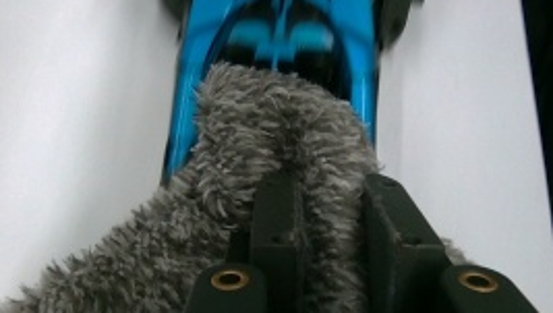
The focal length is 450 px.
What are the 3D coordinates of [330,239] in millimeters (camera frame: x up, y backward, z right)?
(-17, -89, 11)

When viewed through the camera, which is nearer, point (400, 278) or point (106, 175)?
point (400, 278)

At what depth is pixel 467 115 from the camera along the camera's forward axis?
0.539ft

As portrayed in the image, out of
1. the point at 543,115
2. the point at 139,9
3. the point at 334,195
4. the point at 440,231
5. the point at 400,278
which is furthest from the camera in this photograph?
the point at 543,115

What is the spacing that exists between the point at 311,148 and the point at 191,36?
71mm

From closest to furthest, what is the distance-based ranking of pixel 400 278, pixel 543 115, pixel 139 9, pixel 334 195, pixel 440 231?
1. pixel 400 278
2. pixel 334 195
3. pixel 440 231
4. pixel 139 9
5. pixel 543 115

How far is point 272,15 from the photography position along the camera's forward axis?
148 millimetres

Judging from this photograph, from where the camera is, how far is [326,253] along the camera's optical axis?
8.8cm

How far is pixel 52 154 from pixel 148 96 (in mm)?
39

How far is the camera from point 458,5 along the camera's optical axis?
0.180m

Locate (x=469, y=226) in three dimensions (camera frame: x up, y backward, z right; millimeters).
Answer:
(-24, -150, 66)

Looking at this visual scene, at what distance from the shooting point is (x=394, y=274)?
7.3cm

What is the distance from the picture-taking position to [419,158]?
159mm

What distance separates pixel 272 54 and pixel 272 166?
5.5cm

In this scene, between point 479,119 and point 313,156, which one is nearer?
point 313,156

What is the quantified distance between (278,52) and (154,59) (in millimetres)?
57

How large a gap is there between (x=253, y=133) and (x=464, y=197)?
8.9 cm

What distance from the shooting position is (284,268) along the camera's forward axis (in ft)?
0.243

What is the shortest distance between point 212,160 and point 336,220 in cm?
3.2

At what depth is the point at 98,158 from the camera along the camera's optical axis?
0.528 ft

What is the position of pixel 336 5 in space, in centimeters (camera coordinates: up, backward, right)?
(4.9, -14.9, 2.0)

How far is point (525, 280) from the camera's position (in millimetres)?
144

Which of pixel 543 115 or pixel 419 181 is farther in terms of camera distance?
pixel 543 115
